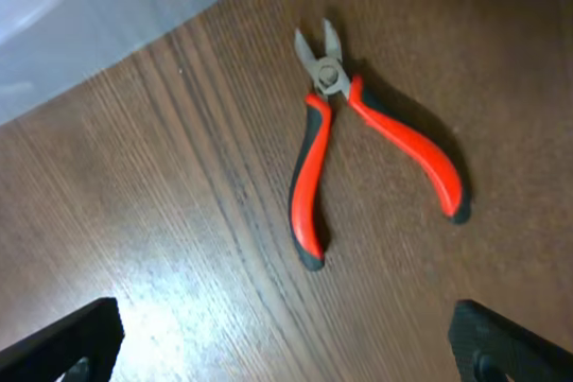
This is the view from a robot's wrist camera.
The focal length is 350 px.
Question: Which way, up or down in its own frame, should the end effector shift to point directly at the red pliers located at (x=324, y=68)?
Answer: Shift up.

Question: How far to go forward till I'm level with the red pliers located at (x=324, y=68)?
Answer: That'd be 3.3in.

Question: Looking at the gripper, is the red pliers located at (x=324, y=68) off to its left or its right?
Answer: Right for the red pliers located at (x=324, y=68).

